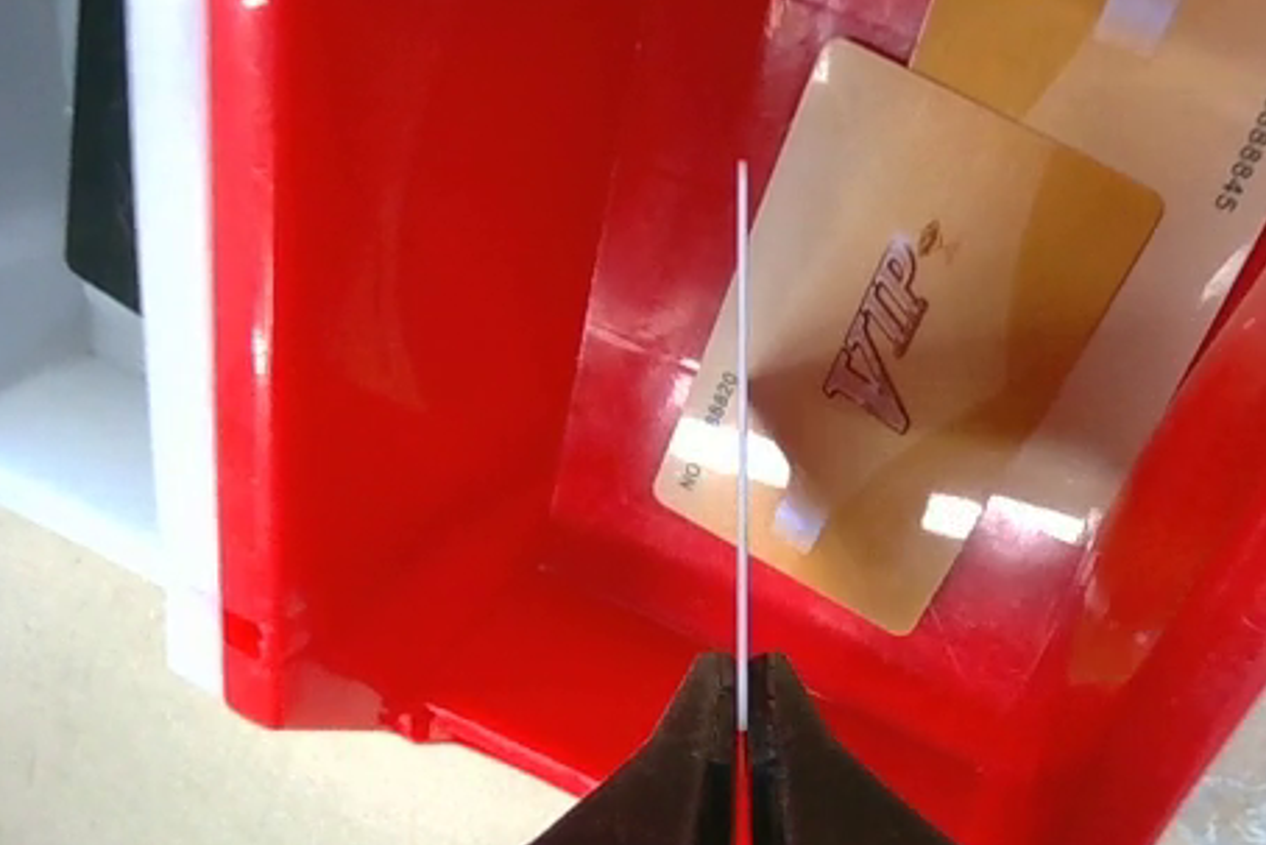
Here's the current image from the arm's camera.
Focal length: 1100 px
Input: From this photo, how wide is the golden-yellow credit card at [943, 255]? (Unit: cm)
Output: It measures about 5.1 cm.
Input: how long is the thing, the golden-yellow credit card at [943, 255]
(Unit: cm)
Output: Around 8.4 cm long.
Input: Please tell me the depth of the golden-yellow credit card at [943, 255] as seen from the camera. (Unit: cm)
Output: Close to 16.4 cm.
